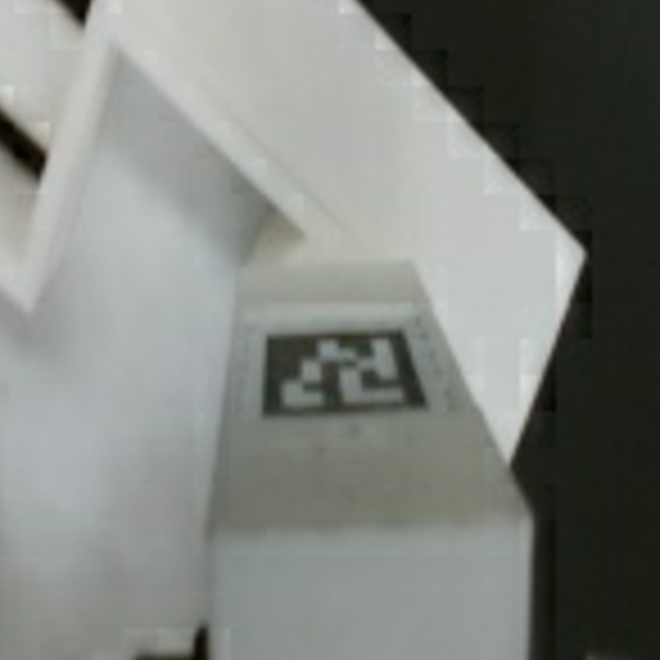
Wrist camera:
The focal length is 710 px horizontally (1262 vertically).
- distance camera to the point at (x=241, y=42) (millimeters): 124
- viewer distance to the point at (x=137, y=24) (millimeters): 122
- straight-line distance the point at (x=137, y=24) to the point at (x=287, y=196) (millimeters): 31
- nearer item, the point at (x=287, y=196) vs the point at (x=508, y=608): point at (x=508, y=608)
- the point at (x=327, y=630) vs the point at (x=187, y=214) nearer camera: point at (x=327, y=630)
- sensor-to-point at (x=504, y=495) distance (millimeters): 71
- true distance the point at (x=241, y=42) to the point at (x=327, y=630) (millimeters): 73
